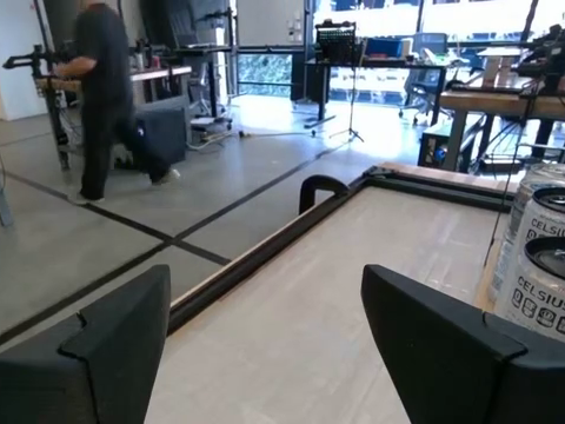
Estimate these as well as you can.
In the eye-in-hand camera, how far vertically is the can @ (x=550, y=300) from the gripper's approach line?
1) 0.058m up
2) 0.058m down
2)
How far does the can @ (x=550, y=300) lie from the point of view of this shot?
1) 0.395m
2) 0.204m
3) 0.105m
2)
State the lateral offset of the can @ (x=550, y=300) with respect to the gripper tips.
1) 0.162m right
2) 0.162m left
1)
